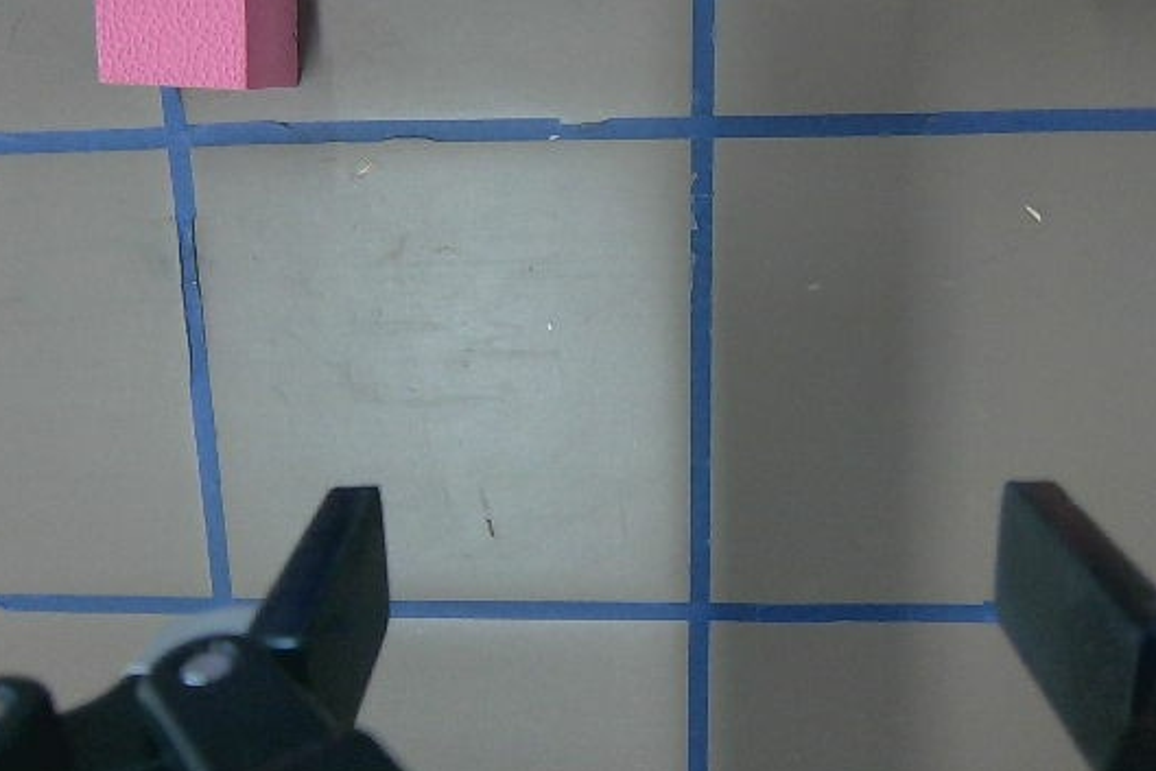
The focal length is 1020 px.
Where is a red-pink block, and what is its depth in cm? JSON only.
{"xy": [193, 7], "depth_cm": 39.6}
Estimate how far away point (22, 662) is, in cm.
52.8
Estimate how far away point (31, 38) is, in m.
0.461
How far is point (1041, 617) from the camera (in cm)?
12.9
